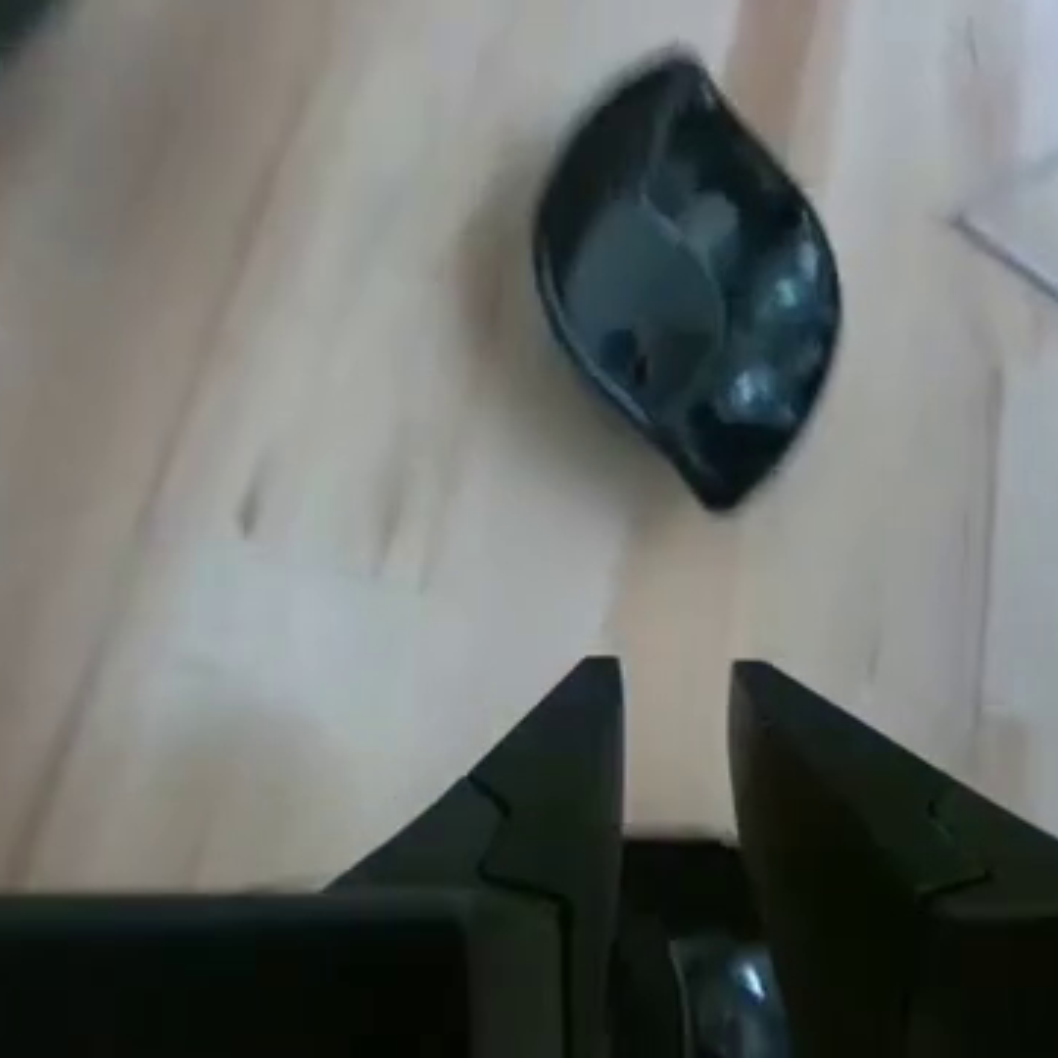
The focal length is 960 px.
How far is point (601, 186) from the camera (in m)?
0.21
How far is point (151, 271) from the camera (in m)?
0.18
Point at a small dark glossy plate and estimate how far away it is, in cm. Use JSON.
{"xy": [686, 265], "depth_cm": 22.5}
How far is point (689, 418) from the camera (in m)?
0.22
